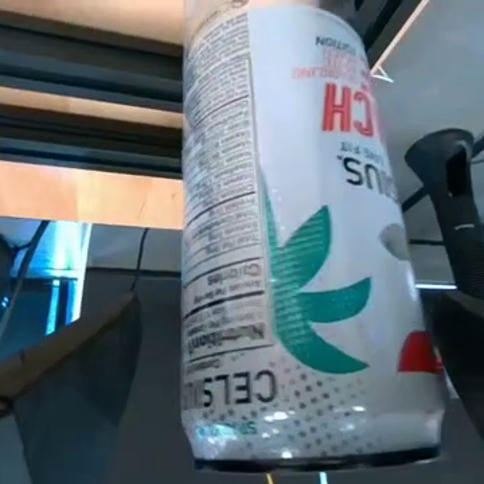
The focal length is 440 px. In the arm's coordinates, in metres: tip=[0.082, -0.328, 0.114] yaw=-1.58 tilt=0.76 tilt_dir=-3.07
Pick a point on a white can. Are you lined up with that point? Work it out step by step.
White can: at (303, 242)
Going straight down, the gripper lands at: (248, 8)
Error right in the picture ≈ 0.002 m
Error up in the picture ≈ 0.029 m (measured in the arm's xy plane; from this camera angle, the point appears below the landing spot)
Picture right, in the arm's axes = (cos(yaw), sin(yaw)) = (cos(-1.58), sin(-1.58)) = (-0.009, -1.000)
Picture up, in the arm's axes = (-sin(yaw), cos(yaw)) = (1.000, -0.009)
Move = error right * picture right + error up * picture up = 0.002 * (-0.009, -1.000) + 0.029 * (1.000, -0.009) = (0.029, -0.002) m
Goal = tip + move = (0.082, -0.328) + (0.029, -0.002) = (0.111, -0.330) m
Distance to move = sqrt(0.029^2 + (-0.002)^2) = 0.029 m
Lined up (within 0.02 m)? 0.029 >= 0.02, so no
